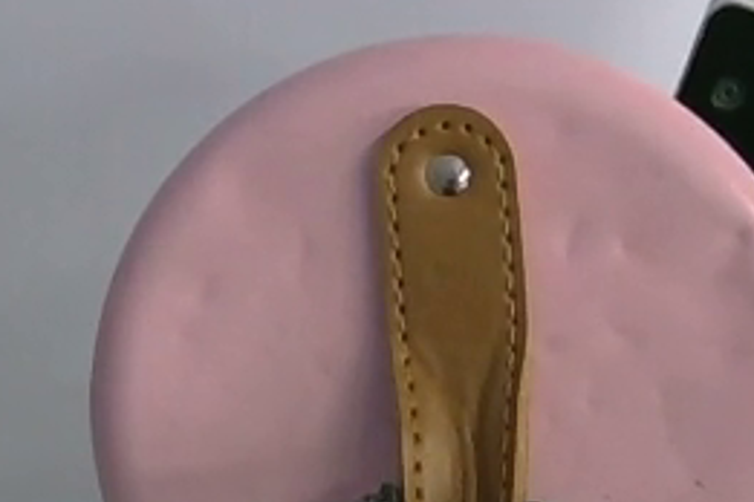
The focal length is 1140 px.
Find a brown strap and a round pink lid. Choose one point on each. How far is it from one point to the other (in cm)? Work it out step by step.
Brown strap: pixel (449, 180), depth ≈ 15.3 cm
Round pink lid: pixel (680, 347), depth ≈ 15.1 cm
Offset across the image ≈ 3.8 cm
Depth offset = 15.3 − 15.1 = 0.2 cm
Total distance = √(offset across the image² + depth offset²) = √(3.8² + 0.2²) = 3.8 cm
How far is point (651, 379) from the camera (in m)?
0.151
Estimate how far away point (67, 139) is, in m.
0.658
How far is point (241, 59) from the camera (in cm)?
65.0
